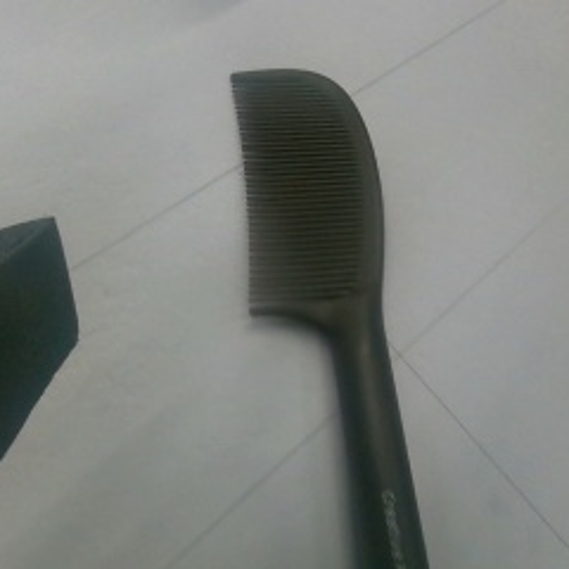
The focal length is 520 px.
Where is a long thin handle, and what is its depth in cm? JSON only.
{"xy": [385, 515], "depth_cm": 15.1}
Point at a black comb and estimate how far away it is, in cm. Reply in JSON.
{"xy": [316, 209], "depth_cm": 19.5}
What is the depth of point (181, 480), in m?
0.157
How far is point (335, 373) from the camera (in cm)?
17.4
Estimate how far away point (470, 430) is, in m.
0.176
